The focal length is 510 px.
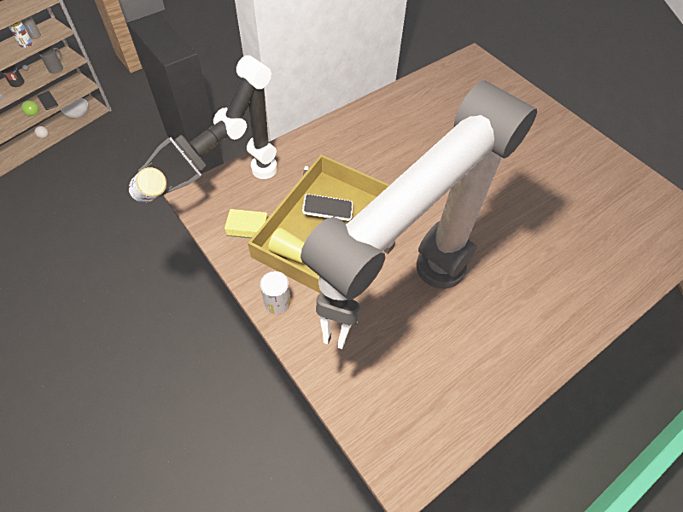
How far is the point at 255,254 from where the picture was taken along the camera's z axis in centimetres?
145.3

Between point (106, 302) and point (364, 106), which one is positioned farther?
point (106, 302)

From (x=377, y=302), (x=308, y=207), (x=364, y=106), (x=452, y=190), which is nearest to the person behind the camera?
(x=452, y=190)

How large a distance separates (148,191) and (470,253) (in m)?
0.85

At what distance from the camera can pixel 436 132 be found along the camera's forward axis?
1792mm

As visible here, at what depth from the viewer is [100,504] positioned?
1901mm

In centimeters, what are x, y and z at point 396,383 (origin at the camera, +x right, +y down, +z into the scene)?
(14.0, 32.6, 128.9)

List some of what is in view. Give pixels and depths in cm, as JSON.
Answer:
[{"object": "can", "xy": [276, 292], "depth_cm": 129.8}, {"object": "phone", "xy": [327, 206], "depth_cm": 153.7}, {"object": "sponge", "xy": [244, 223], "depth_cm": 150.2}]

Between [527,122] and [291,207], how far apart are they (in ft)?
2.61

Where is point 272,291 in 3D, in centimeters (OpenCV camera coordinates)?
(-17.7, 9.1, 129.9)

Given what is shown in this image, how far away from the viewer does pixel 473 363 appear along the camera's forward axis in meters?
1.32

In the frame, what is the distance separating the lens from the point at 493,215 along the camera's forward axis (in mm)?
1595

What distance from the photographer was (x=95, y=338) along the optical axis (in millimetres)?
2264

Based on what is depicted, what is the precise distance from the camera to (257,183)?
64.62 inches

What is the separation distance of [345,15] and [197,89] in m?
0.80

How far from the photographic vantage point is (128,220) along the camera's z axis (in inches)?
103.32

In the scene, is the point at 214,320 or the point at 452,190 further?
the point at 214,320

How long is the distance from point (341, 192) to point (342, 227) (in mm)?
711
